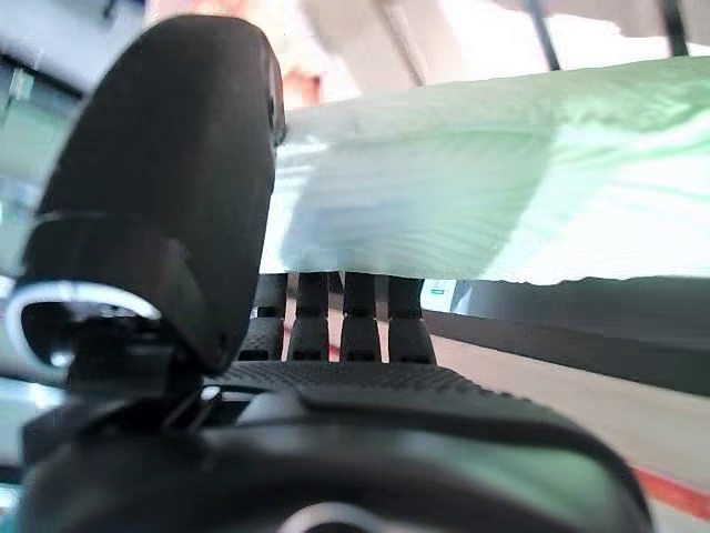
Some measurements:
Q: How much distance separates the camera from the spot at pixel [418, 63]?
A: 0.295 metres.
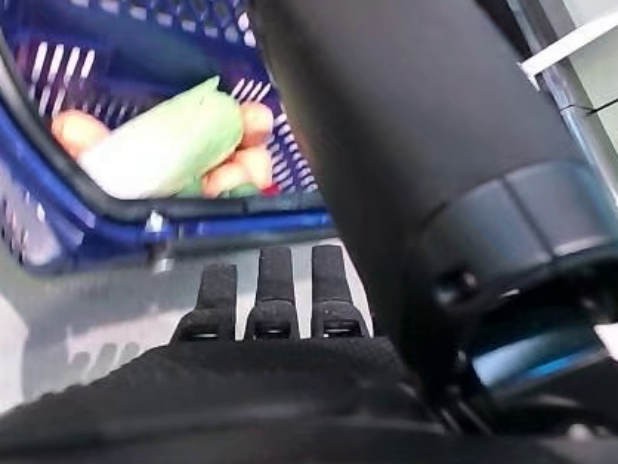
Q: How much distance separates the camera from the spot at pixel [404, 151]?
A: 0.057 metres.
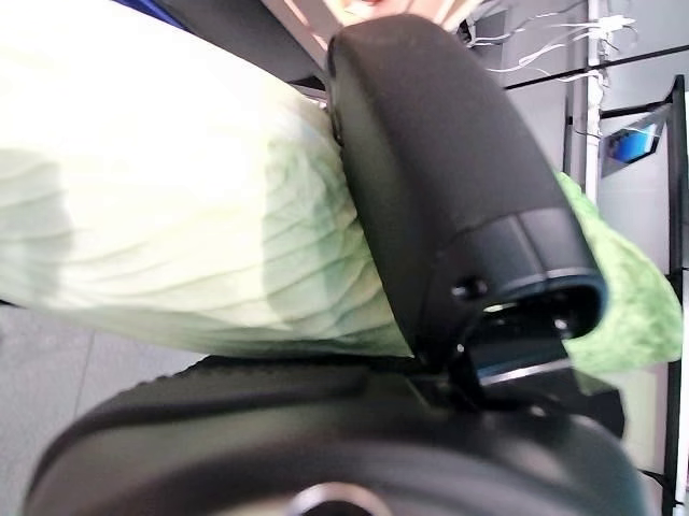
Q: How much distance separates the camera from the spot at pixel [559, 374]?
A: 0.052 metres.
